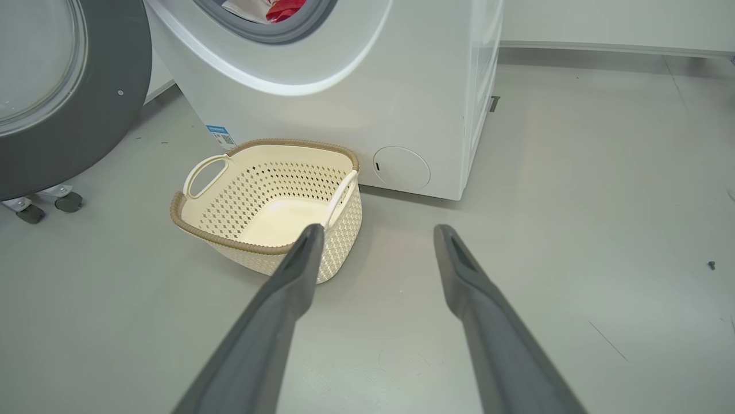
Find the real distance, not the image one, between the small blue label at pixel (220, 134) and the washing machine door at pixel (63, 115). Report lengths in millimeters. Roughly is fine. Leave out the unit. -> 298
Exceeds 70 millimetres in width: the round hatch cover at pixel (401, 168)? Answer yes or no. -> yes
